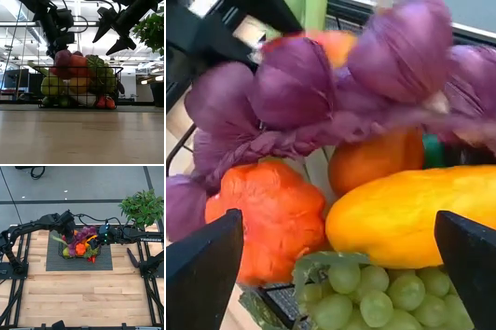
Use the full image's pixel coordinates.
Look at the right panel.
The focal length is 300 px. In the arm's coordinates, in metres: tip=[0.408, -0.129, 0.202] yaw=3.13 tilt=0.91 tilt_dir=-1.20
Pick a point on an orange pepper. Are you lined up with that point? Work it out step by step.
Orange pepper: at (268, 219)
Going straight down, the gripper lands at: (386, 252)
Error right in the picture ≈ -0.056 m
Error up in the picture ≈ 0.017 m
Picture right, in the arm's axes = (cos(yaw), sin(yaw)) = (cos(3.13), sin(3.13)) = (-1.000, 0.012)
Picture up, in the arm's axes = (-sin(yaw), cos(yaw)) = (-0.012, -1.000)
Move = error right × picture right + error up × picture up = -0.056 × (-1.000, 0.012) + 0.017 × (-0.012, -1.000) = (0.056, -0.018) m
Target = tip + move = (0.408, -0.129) + (0.056, -0.018) = (0.464, -0.147) m
Distance to move = √(0.056² + (-0.018)²) = 0.059 m
Lined up (within 0.02 m)? 0.059 ≥ 0.02, so no
